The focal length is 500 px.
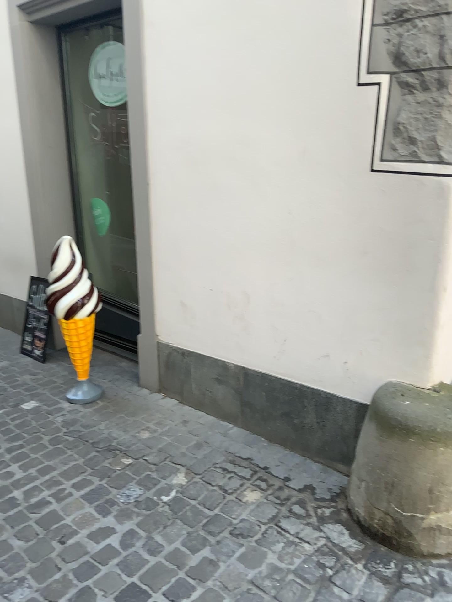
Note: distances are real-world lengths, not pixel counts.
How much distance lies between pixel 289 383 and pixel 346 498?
0.52 metres

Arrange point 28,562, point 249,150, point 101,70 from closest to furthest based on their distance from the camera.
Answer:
1. point 28,562
2. point 249,150
3. point 101,70

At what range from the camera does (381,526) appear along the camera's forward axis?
1.70m

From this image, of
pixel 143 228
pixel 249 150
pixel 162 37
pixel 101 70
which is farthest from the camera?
pixel 101 70

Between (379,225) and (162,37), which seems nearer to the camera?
(379,225)

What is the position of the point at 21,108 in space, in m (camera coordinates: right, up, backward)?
(-1.39, 1.30, -3.40)

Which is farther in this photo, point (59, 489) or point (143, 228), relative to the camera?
point (143, 228)

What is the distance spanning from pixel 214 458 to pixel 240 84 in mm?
1606

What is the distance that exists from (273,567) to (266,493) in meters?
0.36

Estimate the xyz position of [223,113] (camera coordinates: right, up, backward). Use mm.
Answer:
(-14, 792, -2133)

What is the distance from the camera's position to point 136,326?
11.2 ft

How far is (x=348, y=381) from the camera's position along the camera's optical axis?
1.97 m

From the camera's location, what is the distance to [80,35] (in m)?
3.34

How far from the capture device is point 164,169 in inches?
98.0

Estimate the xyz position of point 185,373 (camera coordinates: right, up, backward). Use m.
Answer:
(-0.22, -0.40, -2.72)

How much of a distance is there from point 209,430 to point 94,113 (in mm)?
2337

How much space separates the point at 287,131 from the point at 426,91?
1.75 ft

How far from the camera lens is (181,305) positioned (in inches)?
103

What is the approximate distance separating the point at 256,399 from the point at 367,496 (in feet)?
2.47

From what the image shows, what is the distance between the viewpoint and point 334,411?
2039 mm

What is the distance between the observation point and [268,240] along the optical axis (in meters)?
2.11

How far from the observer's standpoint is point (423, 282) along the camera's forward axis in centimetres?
169
